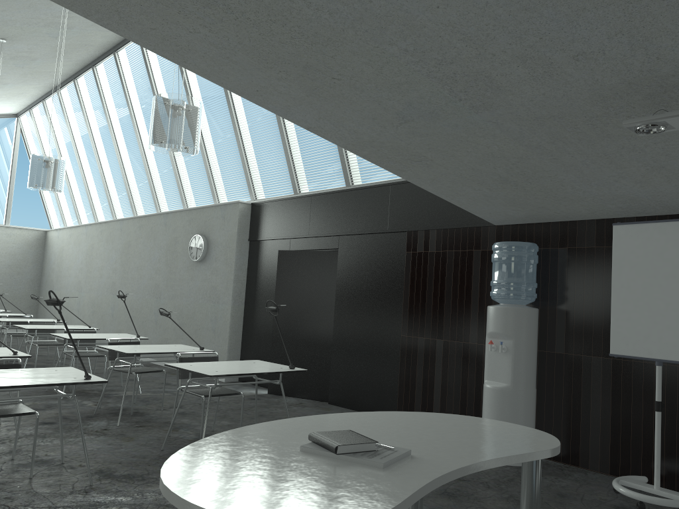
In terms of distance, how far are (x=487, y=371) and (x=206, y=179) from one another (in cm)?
587

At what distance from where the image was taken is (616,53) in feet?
8.25

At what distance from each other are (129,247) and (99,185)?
84.6 inches

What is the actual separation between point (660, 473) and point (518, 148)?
2.62 m

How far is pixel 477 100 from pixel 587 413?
2.87 m

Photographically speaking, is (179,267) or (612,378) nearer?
(612,378)

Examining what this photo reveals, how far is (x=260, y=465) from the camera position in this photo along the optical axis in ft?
5.69

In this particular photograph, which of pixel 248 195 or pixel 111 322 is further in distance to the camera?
pixel 111 322

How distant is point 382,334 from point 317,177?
87.2 inches

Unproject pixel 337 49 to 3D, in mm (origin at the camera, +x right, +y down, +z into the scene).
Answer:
(-8, -1001, 2869)

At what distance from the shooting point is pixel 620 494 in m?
4.07

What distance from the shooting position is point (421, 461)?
73.6 inches

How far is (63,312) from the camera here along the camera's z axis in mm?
13064

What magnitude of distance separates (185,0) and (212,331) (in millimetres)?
6304

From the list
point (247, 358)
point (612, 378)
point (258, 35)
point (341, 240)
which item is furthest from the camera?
point (247, 358)

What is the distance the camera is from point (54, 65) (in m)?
10.8

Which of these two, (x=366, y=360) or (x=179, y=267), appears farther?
(x=179, y=267)

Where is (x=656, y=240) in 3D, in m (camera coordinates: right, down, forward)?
(2.17, -0.10, 4.04)

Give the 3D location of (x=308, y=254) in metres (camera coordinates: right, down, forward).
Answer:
(-0.38, 0.00, 7.26)

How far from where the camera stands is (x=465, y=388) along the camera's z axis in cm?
551

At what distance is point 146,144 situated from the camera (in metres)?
10.3

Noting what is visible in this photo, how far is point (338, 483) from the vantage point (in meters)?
1.61

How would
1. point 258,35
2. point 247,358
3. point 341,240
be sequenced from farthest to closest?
point 247,358
point 341,240
point 258,35
